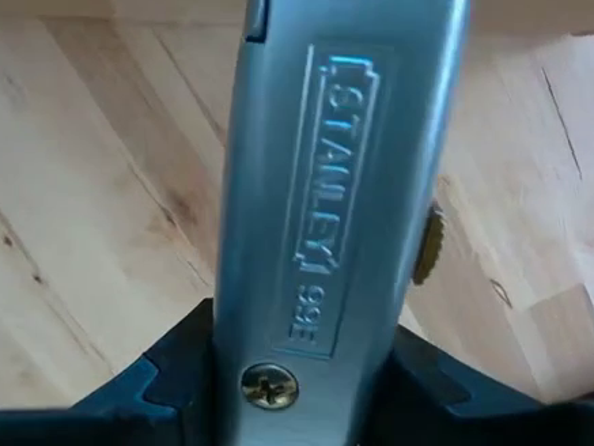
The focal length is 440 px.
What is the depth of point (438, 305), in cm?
24.4
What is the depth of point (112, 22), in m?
0.214
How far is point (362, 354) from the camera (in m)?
0.069
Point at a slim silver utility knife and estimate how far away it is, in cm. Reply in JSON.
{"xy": [345, 68], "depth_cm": 5.6}
